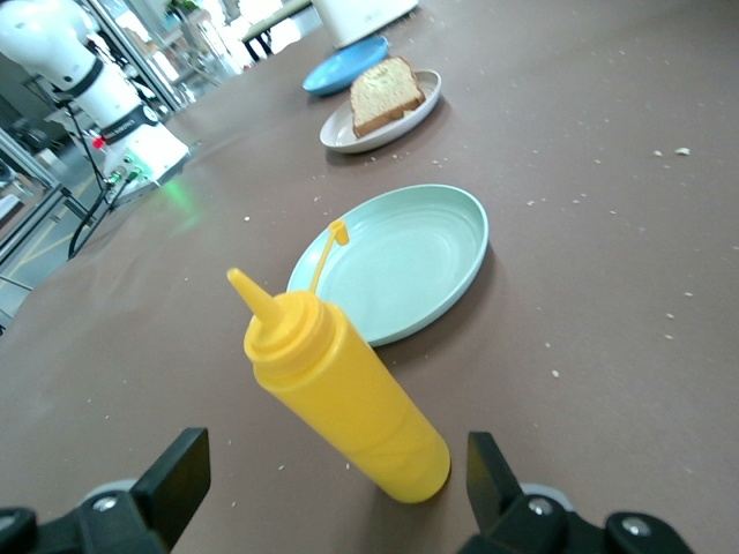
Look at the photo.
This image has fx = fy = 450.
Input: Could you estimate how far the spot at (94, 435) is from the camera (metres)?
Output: 0.456
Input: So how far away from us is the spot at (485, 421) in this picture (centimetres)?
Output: 27.9
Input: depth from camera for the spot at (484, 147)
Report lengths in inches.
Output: 19.9
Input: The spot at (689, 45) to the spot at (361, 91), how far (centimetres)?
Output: 43.2
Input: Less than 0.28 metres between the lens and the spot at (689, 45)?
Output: No
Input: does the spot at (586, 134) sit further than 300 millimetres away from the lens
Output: Yes
